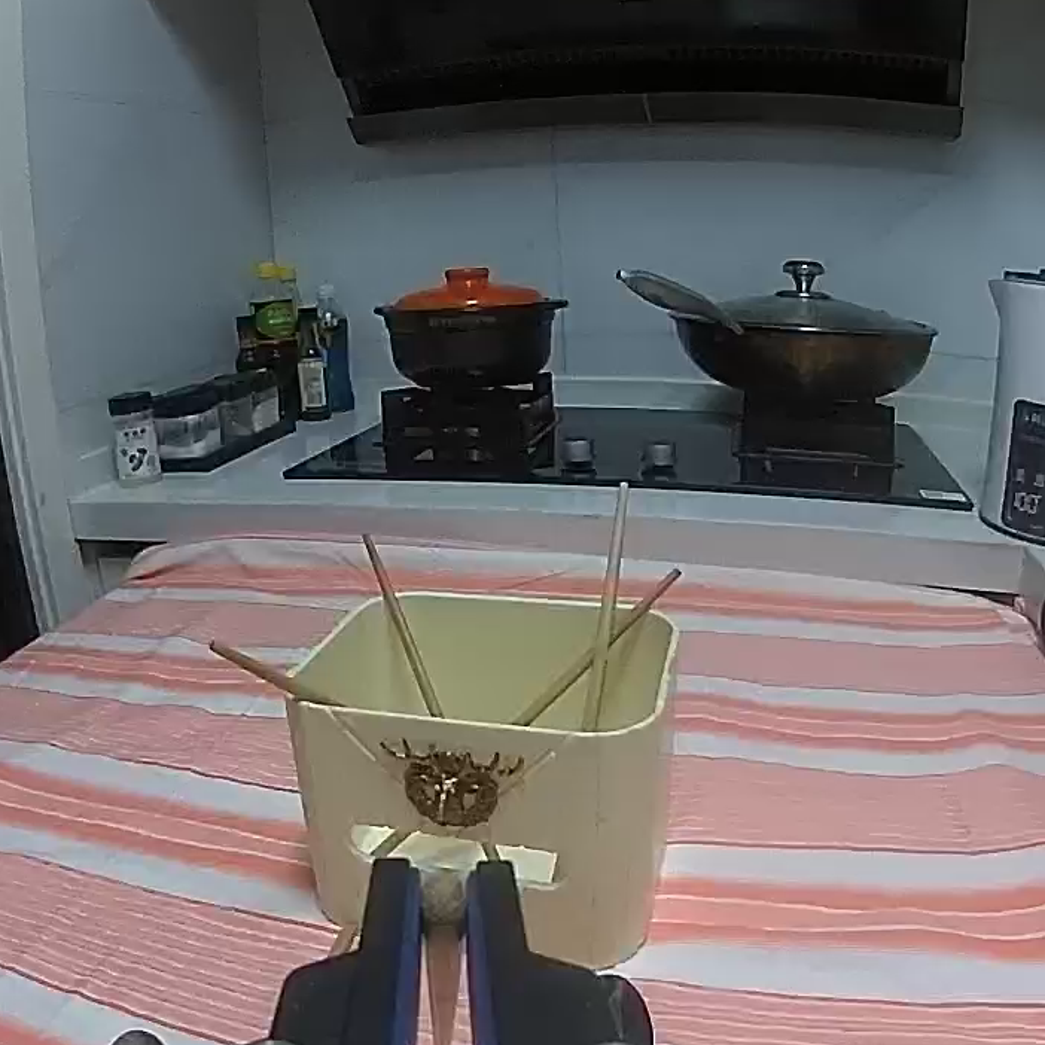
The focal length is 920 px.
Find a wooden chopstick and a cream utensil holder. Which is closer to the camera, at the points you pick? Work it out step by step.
Wooden chopstick: at (407, 655), depth ≈ 46.7 cm
Cream utensil holder: at (564, 804), depth ≈ 35.6 cm
Depths: 35.6 < 46.7
Closer: cream utensil holder
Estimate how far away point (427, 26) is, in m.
1.05
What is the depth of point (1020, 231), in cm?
103.3
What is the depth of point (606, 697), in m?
0.44
